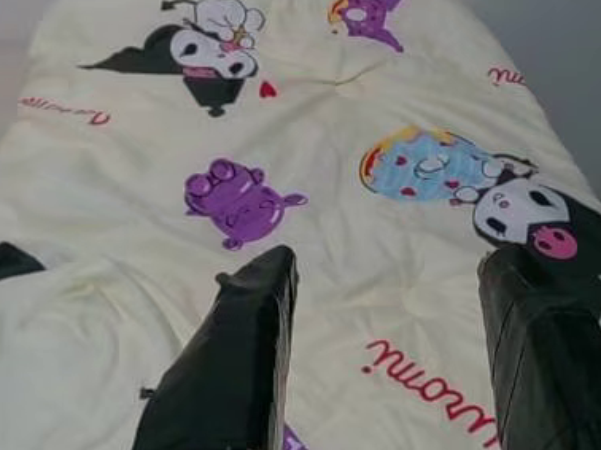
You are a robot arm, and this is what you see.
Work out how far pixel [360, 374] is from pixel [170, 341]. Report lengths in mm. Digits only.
132
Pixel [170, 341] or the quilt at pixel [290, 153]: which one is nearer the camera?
pixel [170, 341]
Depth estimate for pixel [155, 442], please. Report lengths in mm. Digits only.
67
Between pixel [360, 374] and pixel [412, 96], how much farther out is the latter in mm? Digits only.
280
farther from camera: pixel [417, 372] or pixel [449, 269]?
pixel [449, 269]
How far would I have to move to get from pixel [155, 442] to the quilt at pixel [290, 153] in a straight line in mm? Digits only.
590
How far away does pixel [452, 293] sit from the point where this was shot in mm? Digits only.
514
